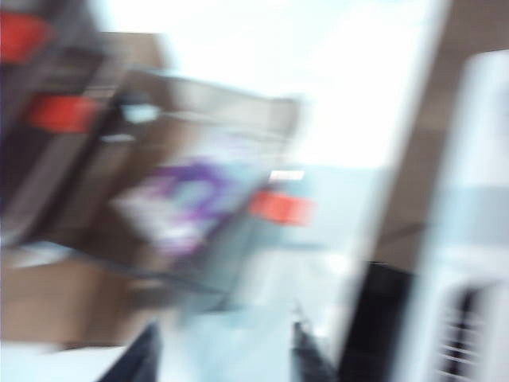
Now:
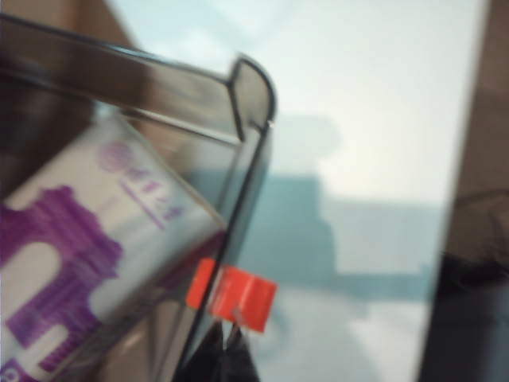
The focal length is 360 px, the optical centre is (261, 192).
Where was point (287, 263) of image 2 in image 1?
[262, 232]
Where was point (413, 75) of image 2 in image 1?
[346, 107]
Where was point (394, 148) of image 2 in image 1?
[334, 155]
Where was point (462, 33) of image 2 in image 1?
[378, 80]
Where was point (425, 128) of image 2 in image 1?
[353, 142]
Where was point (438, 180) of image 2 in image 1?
[363, 176]
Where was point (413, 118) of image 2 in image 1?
[345, 135]
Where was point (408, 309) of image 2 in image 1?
[344, 260]
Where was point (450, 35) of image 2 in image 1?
[370, 81]
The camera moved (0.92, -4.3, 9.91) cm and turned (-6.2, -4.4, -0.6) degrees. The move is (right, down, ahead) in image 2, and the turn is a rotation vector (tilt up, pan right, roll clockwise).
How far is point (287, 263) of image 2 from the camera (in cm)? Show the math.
Match in image 1: (262, 232)
Lens distortion: small
Corrected for the turn = (262, 232) rotated by (6.2, 4.4, 0.6) degrees = (289, 193)
Disparity in y = 193 - 263 = -70 px
Pixels from centre = 193 - 192 = 1 px
Depth = (focal length * move down - pixels from centre * move ahead) / disparity = (360 * (-4.3) - 1 * 9.91) / (-70) = (-1548 - 9.91) / (-70) = -1557.91 / (-70) = 22.3 cm
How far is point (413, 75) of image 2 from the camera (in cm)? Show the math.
Match in image 1: (346, 107)
Lens distortion: small
Corrected for the turn = (346, 107) rotated by (6.2, 4.4, 0.6) degrees = (380, 63)
Disparity in x = 380 - 413 = -33 px
Pixels from centre = 380 - 261 = 119 px
Depth = (focal length * move right - pixels from centre * move ahead) / disparity = (360 * 0.92 - 119 * 9.91) / (-33) = (331.2 - 1179.29) / (-33) = -848.09 / (-33) = 25.7 cm
